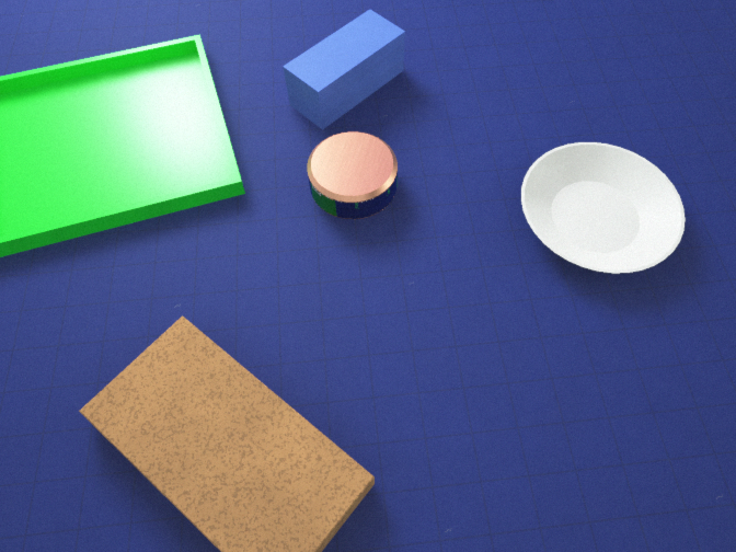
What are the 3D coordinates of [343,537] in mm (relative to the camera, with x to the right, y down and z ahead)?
(-18, 188, 424)

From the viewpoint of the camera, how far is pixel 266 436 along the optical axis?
43.3cm

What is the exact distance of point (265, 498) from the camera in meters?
0.412

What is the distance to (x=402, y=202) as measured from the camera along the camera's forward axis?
0.571 m

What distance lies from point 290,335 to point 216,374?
0.073 metres

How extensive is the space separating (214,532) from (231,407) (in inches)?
3.39

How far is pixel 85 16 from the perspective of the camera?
713 millimetres

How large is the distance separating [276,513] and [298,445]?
1.87 inches

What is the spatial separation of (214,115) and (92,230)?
0.567 ft

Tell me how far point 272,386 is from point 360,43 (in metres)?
0.360

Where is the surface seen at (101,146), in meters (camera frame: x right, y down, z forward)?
(-0.270, -0.132, 0.607)

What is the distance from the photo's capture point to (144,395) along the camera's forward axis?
1.477 feet

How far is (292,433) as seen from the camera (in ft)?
1.423

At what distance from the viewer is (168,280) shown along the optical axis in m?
0.531

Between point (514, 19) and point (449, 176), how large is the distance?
0.259 m

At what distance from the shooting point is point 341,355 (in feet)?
1.618

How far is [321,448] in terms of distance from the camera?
1.404ft

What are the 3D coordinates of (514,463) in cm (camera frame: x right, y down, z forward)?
(11.2, 14.4, 44.6)
